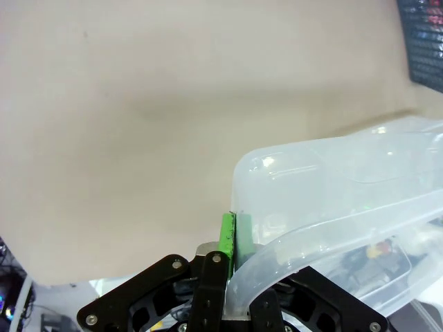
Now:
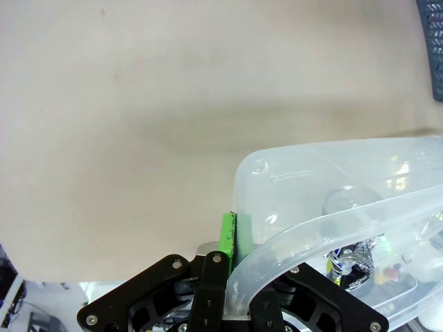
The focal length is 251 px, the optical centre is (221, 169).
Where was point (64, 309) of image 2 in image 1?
[74, 307]
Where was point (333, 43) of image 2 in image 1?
[309, 37]
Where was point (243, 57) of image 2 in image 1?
[222, 60]
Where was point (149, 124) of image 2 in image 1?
[140, 131]
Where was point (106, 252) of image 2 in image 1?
[113, 250]
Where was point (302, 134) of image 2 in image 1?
[284, 126]
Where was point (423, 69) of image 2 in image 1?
[401, 52]
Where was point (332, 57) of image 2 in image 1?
[308, 51]
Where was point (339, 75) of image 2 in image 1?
[316, 67]
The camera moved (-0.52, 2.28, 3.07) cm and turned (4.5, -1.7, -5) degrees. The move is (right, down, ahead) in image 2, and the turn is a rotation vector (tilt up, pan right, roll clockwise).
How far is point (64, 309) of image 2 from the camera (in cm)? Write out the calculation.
Match in image 1: (74, 307)
Lens distortion: too large to triangulate
Depth by eye: about 143.7 cm
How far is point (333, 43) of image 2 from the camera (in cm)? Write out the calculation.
Match in image 1: (309, 37)
Lens distortion: too large to triangulate
Depth by eye: about 30.9 cm
